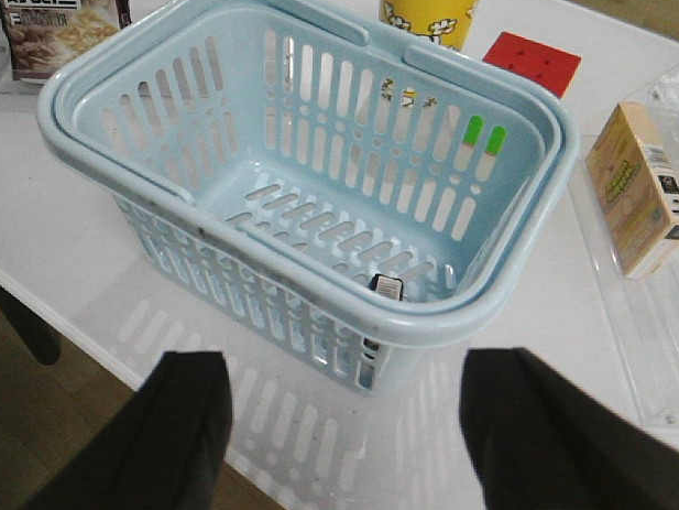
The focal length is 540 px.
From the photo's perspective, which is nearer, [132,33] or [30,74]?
[132,33]

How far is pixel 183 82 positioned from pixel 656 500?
0.445 meters

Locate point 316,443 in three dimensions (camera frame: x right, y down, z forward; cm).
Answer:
(-1.7, 14.1, 41.1)

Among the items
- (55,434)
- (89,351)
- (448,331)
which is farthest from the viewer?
(55,434)

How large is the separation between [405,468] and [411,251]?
0.635 ft

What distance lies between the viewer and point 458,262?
498mm

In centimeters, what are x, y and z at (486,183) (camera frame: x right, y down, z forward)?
(11.7, -5.7, 43.1)

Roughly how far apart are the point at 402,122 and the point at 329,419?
24.7cm

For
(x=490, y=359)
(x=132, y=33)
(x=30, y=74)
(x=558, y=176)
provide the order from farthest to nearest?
(x=30, y=74)
(x=132, y=33)
(x=558, y=176)
(x=490, y=359)

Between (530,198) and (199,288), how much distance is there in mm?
269

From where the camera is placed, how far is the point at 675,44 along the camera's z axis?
0.755 m

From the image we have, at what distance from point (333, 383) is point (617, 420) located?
1.199 feet

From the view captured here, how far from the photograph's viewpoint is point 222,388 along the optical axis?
0.105 meters

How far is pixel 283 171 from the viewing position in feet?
1.824

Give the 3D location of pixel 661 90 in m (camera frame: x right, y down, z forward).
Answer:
(0.318, -0.162, 0.540)

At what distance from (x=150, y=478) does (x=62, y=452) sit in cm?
121.1

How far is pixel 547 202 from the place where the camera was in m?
0.316

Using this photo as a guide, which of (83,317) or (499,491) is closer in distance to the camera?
(499,491)

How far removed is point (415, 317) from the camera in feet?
0.864

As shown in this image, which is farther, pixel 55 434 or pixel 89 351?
pixel 55 434

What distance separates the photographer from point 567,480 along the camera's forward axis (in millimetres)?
77

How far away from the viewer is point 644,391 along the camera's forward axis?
45.5 centimetres

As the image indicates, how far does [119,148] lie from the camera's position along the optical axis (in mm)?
411
